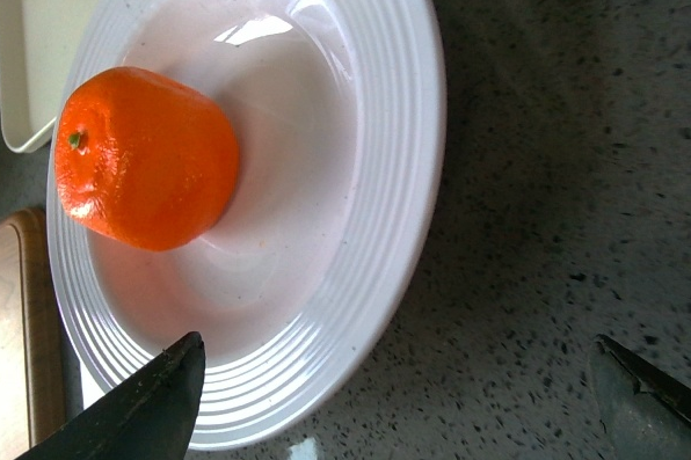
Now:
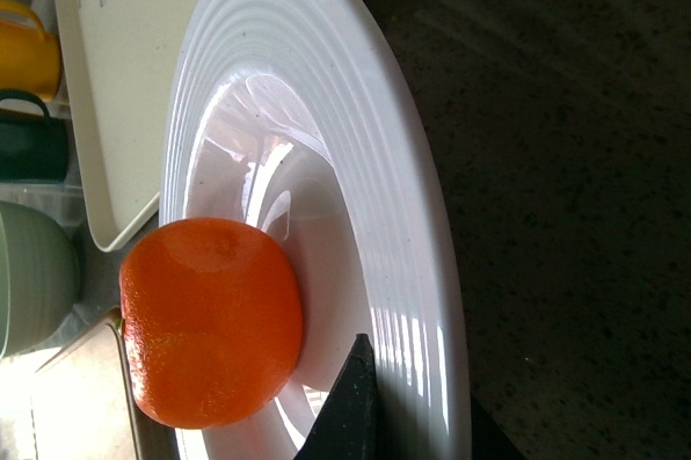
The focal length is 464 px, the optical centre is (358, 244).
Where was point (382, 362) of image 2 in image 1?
moved
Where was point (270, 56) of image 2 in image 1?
out of view
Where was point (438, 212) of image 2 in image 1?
moved
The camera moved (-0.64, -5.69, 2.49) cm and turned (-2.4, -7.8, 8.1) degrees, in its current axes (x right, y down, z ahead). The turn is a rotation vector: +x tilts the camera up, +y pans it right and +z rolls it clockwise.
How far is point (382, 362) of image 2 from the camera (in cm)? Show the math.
In image 1: it moved, so can't triangulate
Depth by eye ≈ 8.0 cm
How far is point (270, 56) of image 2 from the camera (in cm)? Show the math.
In image 1: out of view, so can't triangulate
Depth by eye ≈ 11.6 cm
